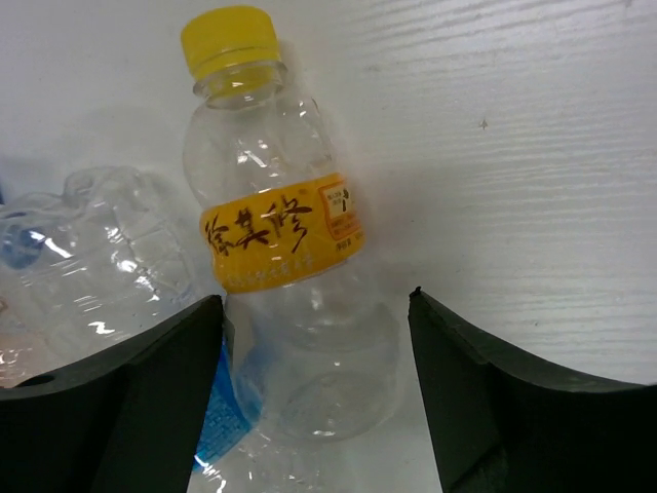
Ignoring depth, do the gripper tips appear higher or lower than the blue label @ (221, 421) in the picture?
In the picture, the gripper tips appear higher than the blue label @ (221, 421).

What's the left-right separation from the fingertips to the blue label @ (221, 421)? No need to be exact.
My estimate is 0.04 meters left.

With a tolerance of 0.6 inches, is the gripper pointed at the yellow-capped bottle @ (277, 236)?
no

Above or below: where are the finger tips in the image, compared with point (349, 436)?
In the image, the finger tips are above point (349, 436).

